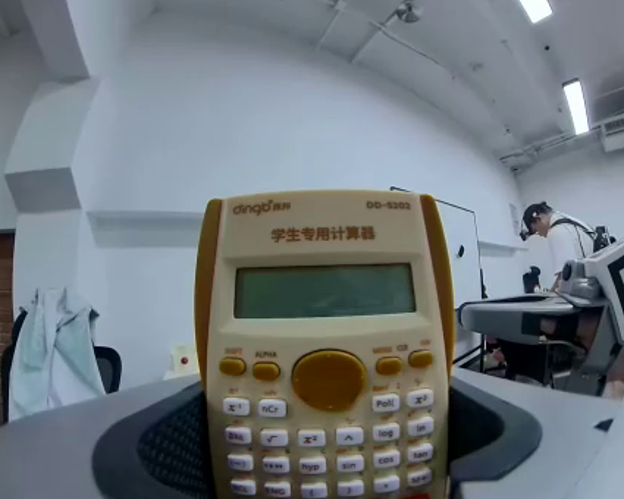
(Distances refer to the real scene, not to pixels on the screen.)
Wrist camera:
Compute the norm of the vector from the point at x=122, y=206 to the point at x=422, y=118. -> about 8.7 ft
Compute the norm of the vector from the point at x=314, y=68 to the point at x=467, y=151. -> about 7.2 ft
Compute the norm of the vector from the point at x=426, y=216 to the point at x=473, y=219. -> about 7.7 ft
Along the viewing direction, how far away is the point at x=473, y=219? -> about 6.0 ft
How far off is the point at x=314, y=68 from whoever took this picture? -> about 4.9 ft
